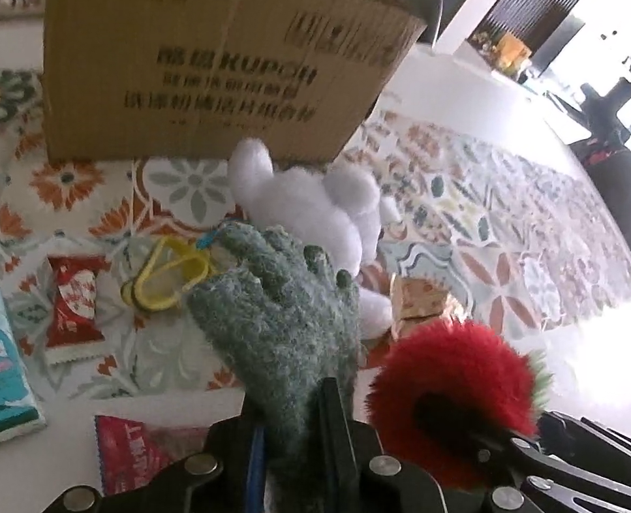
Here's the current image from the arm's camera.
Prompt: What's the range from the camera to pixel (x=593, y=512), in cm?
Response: Approx. 7.3 cm

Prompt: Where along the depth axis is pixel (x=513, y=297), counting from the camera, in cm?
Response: Approx. 37.3 cm

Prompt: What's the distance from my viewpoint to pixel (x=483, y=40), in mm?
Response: Approx. 2348 mm

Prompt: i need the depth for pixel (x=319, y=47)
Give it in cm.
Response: Approx. 22.8 cm

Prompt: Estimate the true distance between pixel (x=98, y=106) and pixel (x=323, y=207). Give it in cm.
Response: Approx. 15.4 cm

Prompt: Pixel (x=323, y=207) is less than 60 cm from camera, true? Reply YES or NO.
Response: YES

